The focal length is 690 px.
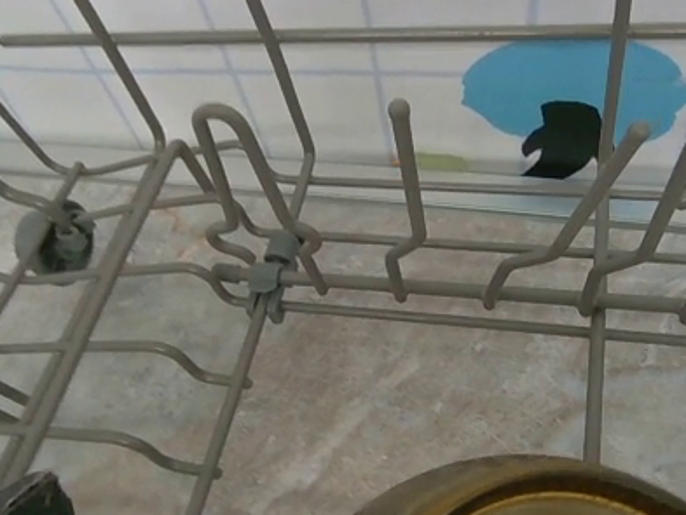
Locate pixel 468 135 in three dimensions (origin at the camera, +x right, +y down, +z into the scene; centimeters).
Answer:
(5.8, -5.6, 31.1)

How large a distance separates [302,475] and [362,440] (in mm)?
23

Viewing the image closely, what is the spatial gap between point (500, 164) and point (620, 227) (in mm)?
66

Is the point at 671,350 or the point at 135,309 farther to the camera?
the point at 135,309

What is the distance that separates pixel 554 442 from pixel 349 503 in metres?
0.071

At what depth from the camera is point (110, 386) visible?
27.5cm

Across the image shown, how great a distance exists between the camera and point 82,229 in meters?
0.285

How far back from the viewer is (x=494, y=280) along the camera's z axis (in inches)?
9.76

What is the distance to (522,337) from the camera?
9.73 inches

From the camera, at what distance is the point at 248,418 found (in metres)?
0.253

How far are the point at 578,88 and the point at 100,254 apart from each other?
21.5 cm

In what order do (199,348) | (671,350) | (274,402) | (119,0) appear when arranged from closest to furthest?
(671,350), (274,402), (199,348), (119,0)

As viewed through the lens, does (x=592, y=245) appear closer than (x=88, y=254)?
Yes

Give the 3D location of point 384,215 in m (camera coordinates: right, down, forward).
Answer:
(0.019, -0.018, 0.296)

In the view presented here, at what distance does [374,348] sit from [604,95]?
0.138 metres

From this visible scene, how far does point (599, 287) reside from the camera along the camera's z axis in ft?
0.746

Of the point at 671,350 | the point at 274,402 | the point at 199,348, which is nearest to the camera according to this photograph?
the point at 671,350

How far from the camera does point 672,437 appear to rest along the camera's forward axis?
0.702ft

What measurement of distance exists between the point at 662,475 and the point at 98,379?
21.1cm

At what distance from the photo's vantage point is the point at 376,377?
25.1cm

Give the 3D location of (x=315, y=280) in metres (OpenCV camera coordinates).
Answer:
(-0.009, 0.008, 0.231)

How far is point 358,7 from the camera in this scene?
27.3cm

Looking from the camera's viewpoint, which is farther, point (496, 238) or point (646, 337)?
point (496, 238)
